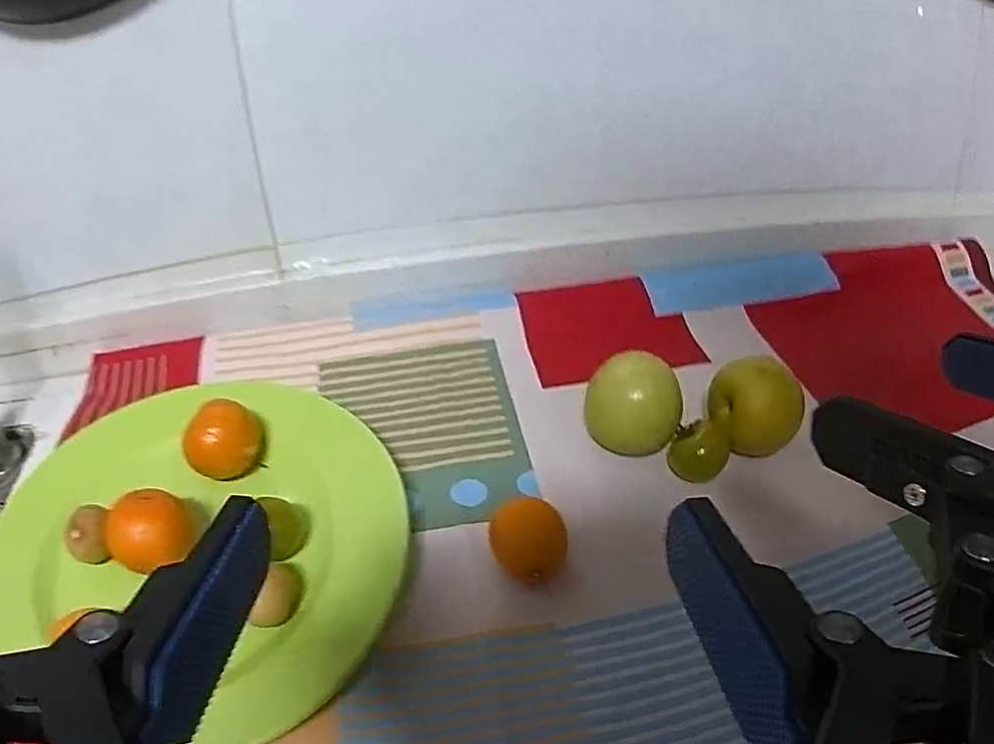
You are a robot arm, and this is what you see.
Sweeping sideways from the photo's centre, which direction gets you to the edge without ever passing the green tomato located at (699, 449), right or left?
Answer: left
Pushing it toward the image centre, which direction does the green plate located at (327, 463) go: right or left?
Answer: right
